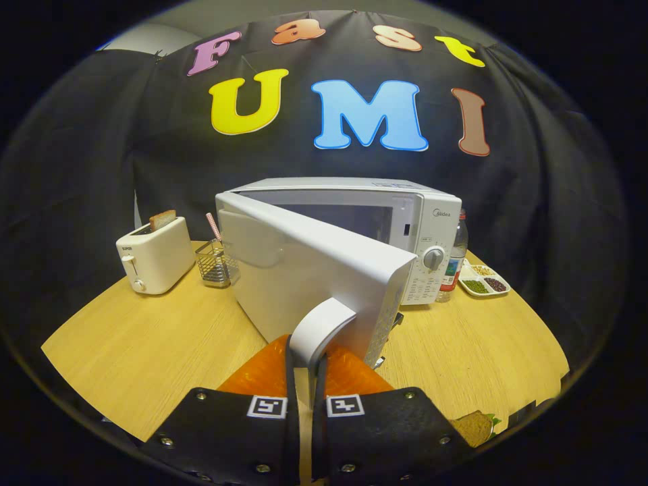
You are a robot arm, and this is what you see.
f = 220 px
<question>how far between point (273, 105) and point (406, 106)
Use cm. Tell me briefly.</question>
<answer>The actual distance between point (273, 105) and point (406, 106) is close to 42.1 cm.</answer>
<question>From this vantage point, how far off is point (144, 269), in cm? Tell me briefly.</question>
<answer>From the viewpoint of this photo, point (144, 269) is 36.9 cm away.</answer>
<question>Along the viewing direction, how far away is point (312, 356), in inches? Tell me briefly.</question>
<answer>Point (312, 356) has a depth from the camera of 4.1 in.</answer>
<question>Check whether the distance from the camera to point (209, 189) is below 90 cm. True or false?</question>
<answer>True.</answer>
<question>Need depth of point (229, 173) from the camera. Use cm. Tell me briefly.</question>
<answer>The camera sees point (229, 173) at a depth of 68.1 cm.</answer>
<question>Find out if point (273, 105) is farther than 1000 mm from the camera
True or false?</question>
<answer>False.</answer>
